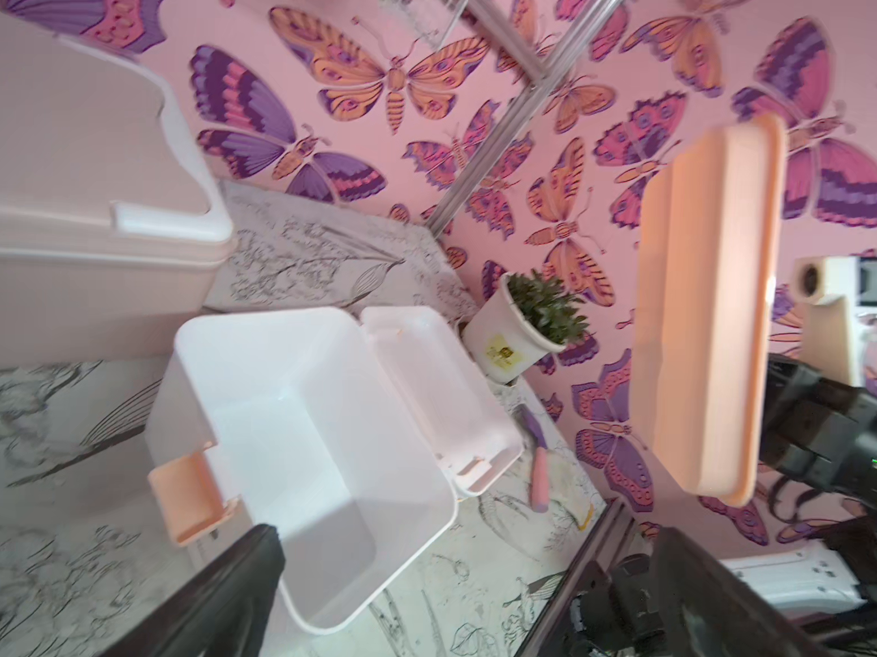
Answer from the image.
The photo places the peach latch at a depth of 22 centimeters.
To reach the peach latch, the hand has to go left.
